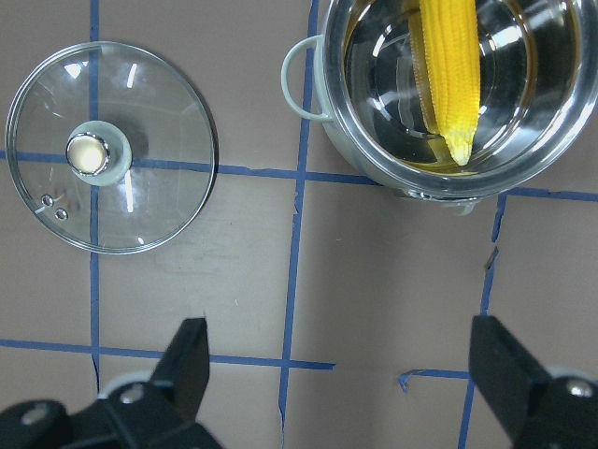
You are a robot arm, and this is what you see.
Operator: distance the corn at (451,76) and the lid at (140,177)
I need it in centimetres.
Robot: ~35.3cm
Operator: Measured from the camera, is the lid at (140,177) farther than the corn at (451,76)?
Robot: yes
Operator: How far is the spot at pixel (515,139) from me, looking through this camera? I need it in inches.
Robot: ~16.0in
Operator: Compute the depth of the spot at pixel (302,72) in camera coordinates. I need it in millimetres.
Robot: ~490mm
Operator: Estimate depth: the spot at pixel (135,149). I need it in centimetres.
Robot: ~50.3cm
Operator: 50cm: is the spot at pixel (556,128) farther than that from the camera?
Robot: no
